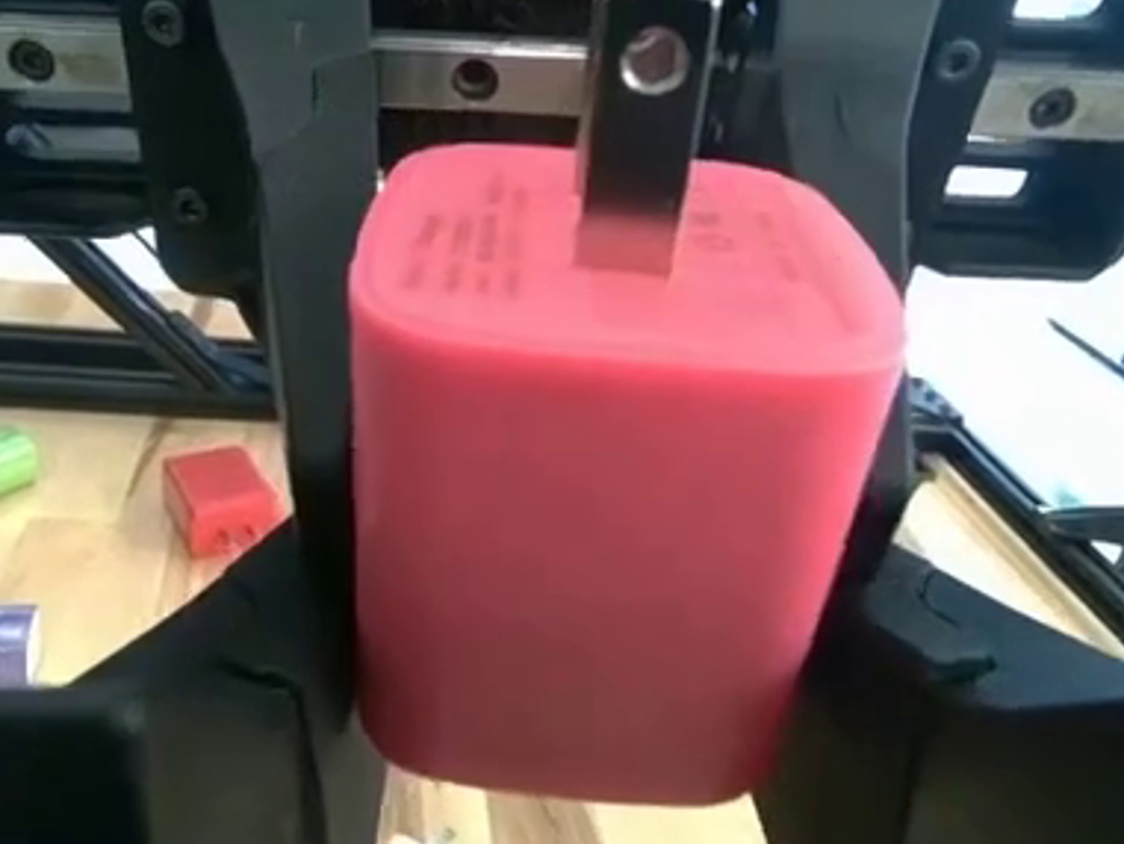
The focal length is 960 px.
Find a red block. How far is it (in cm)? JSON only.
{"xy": [219, 494], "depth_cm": 48.8}
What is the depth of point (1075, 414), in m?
2.644
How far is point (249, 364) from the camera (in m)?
0.613
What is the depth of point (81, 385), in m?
0.584
